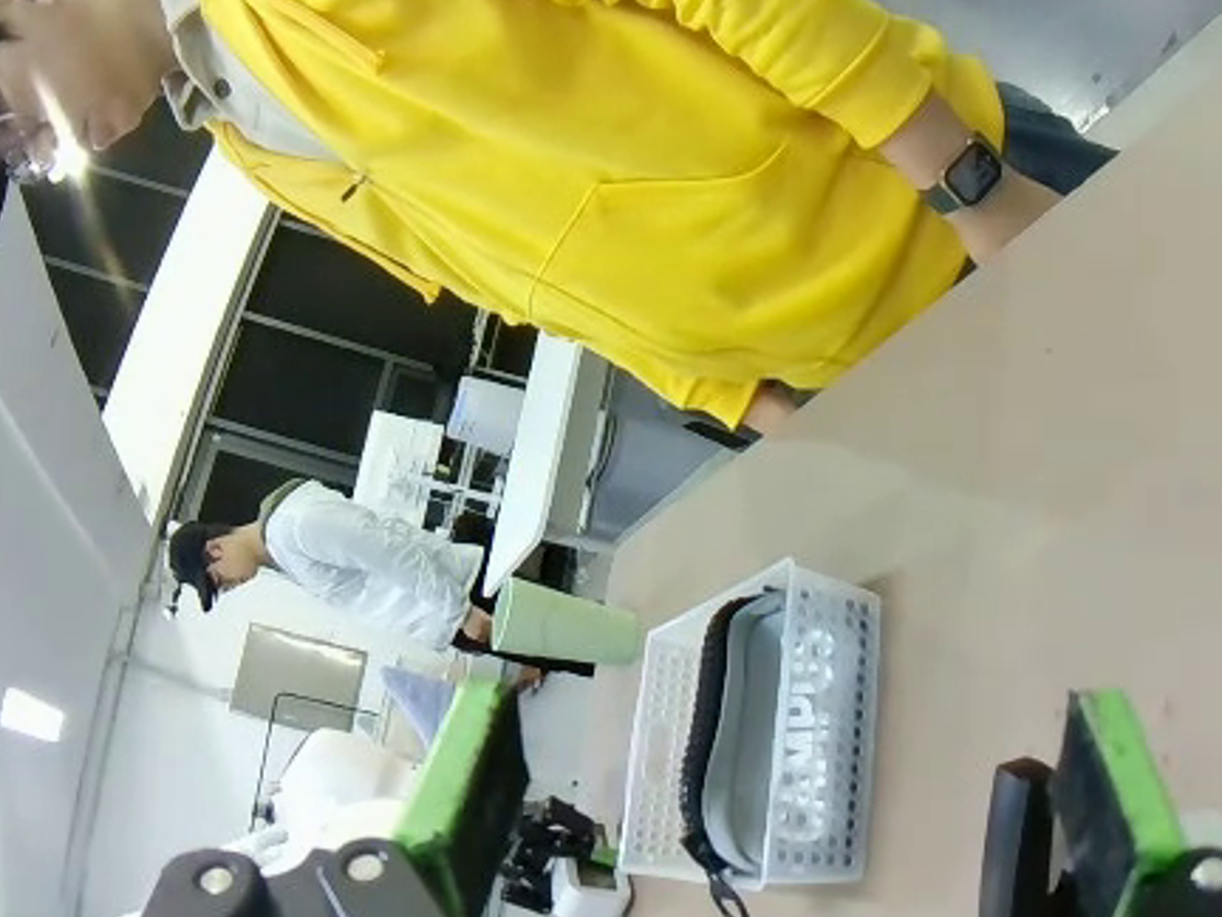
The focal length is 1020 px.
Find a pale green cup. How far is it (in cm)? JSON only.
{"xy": [547, 624], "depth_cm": 111.8}
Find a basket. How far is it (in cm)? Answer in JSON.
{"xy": [818, 810], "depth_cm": 59.1}
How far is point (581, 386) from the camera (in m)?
2.143
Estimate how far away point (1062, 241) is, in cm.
58.3
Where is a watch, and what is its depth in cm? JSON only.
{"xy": [974, 174], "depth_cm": 68.7}
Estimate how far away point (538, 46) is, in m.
0.671
